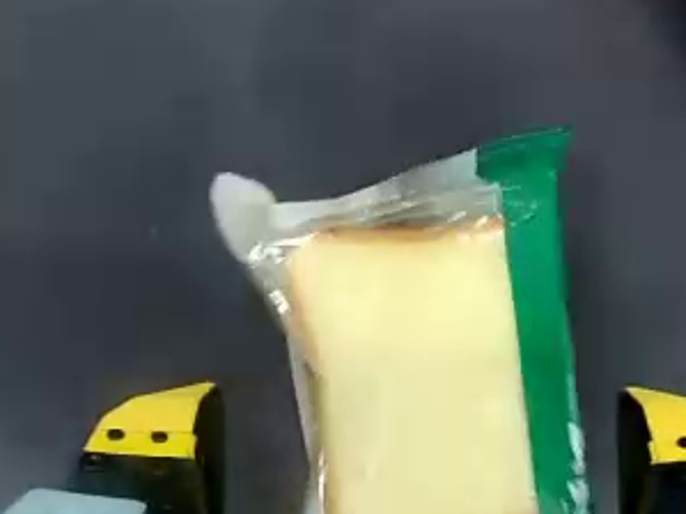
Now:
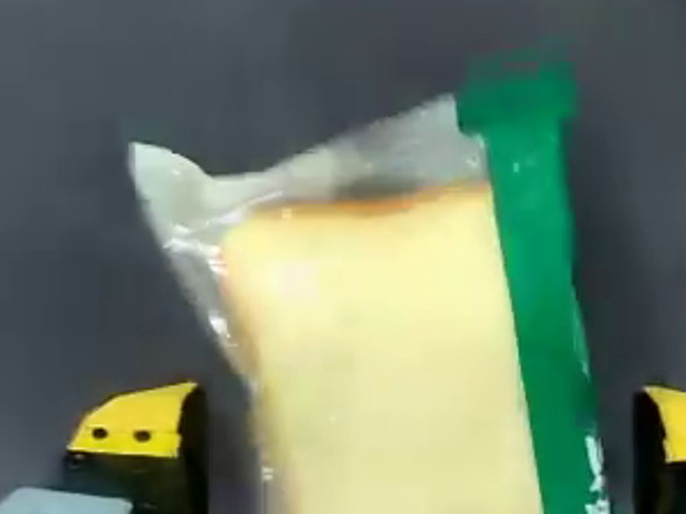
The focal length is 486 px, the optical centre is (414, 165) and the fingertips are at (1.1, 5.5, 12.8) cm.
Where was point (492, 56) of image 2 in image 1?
[497, 113]
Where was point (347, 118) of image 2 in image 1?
[379, 161]
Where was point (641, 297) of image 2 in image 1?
[617, 317]
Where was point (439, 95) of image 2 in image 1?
[465, 149]
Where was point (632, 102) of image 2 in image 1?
[613, 154]
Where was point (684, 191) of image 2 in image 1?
[655, 231]
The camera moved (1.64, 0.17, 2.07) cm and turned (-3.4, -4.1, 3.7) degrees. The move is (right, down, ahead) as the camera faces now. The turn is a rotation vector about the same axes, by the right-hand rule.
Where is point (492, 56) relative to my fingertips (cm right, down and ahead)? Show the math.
Same point in image 1: (497, 113)
Lens distortion: small
With the camera's turn undone = (497, 113) rotated by (3.4, 4.1, -3.7) degrees = (530, 76)
Parallax in x = 530 - 492 = 38 px
Pixels from centre = 530 - 414 = 116 px
Depth = (focal length * move right - pixels from centre * move ahead) / parallax = (486 * 1.64 - 116 * 2.07) / 38 = (797.04 - 240.12) / 38 = 556.92 / 38 = 14.7 cm
Right of the camera = (x - centre x) * depth / focal length = (492 - 414) * 14.7 / 486 = 2.4 cm
Down from the camera = (y - centre y) * depth / focal length = (56 - 165) * 14.7 / 486 = -3.3 cm
From the fingertips = (right, down, depth) - fingertips = (2.4, -3.3, 14.7) - (1.1, 5.5, 12.8) = (1.3, -8.8, 1.9) cm
Between the fingers? no
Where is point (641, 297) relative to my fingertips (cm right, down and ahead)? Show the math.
Same point in image 1: (617, 317)
Lens distortion: too large to triangulate
Estimated depth ≈ 13.9 cm
Right of the camera ≈ 7.2 cm
Down from the camera ≈ 4.2 cm
From the fingertips = (right, down, depth) - fingertips = (7.2, 4.2, 13.9) - (1.1, 5.5, 12.8) = (6.1, -1.3, 1.1) cm
Between the fingers? no
